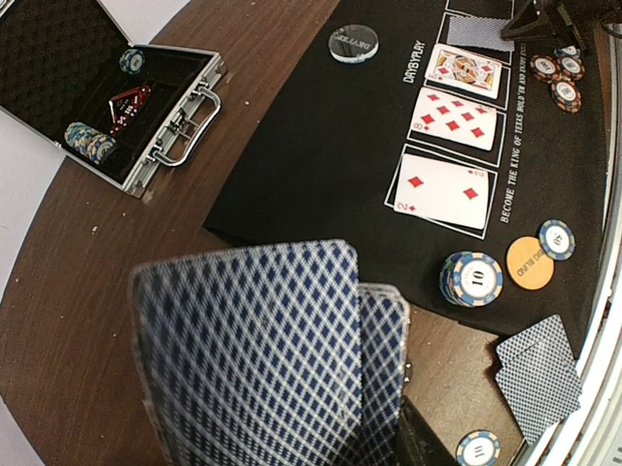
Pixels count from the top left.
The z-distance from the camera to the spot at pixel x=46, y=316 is 34 cm.
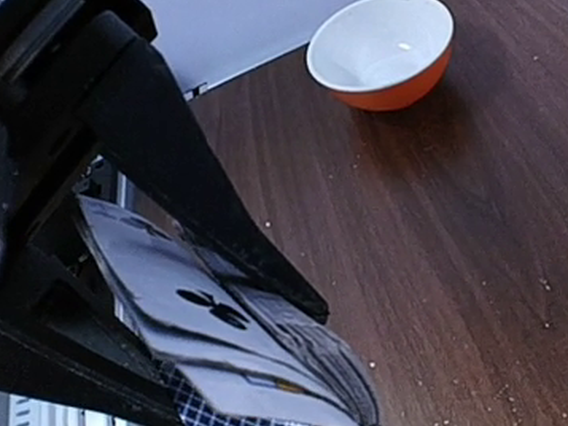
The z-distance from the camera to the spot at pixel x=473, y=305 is 31 cm.
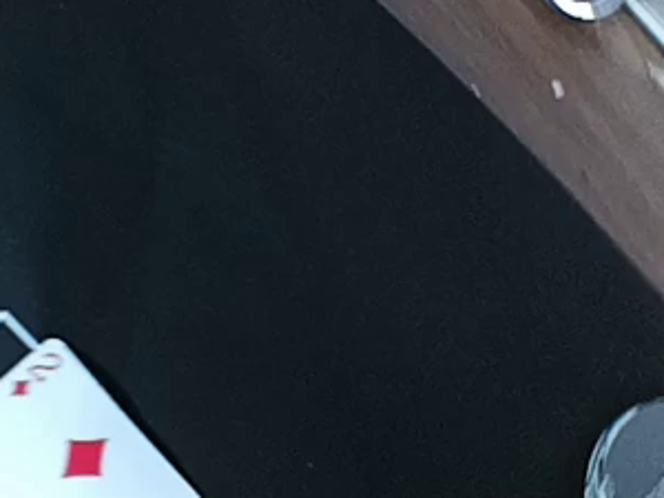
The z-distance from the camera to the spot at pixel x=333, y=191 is 23 cm.
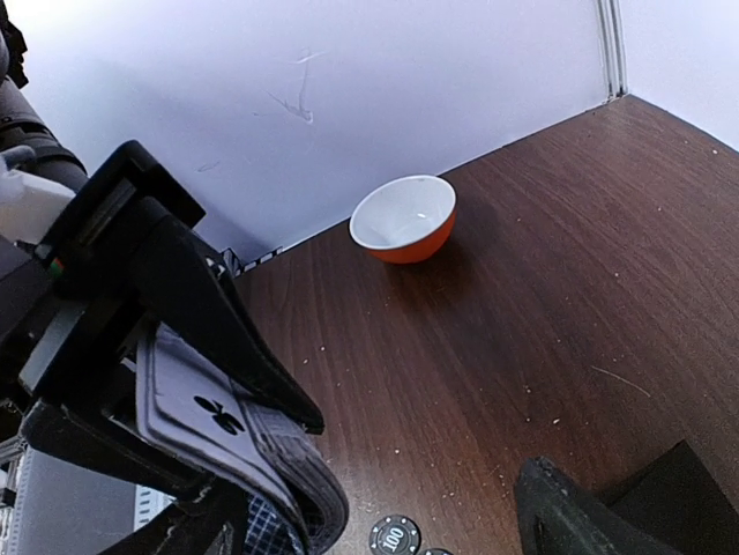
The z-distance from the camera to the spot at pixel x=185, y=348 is 10 cm.
